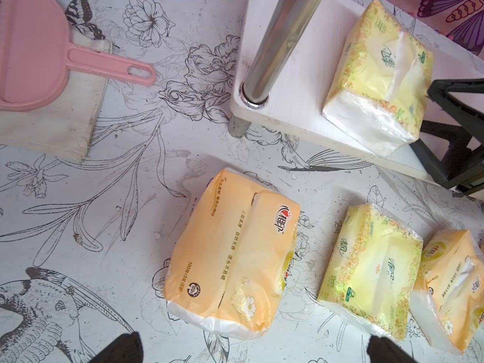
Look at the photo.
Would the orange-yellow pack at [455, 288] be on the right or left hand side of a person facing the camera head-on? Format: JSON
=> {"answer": "left"}
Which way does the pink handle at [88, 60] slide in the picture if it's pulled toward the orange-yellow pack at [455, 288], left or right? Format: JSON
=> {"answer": "right"}
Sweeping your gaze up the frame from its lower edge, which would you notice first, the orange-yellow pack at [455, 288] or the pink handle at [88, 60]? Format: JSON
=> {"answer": "the orange-yellow pack"}
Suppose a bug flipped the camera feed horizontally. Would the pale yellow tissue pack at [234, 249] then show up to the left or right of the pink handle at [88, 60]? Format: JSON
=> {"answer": "left"}
